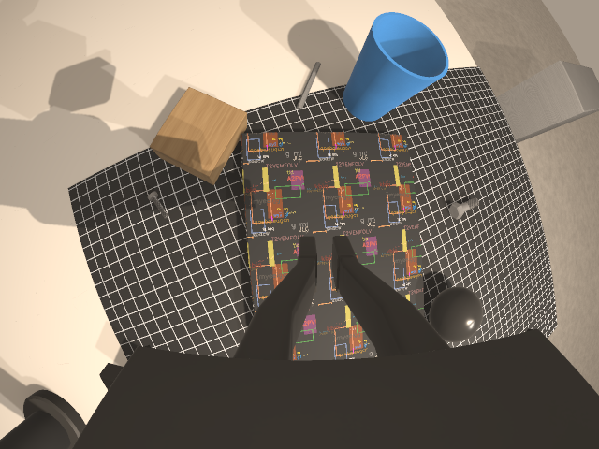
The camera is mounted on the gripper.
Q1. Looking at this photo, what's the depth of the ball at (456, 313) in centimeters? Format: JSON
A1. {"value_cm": 22.1}

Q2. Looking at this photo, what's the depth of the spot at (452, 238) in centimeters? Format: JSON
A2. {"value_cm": 28.1}

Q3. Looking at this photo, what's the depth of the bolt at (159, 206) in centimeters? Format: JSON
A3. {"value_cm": 22.4}

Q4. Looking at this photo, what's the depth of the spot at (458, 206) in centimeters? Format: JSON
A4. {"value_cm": 26.8}

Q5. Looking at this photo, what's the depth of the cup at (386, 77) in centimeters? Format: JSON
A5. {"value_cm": 18.6}

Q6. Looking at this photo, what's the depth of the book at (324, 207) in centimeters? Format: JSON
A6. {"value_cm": 23.9}

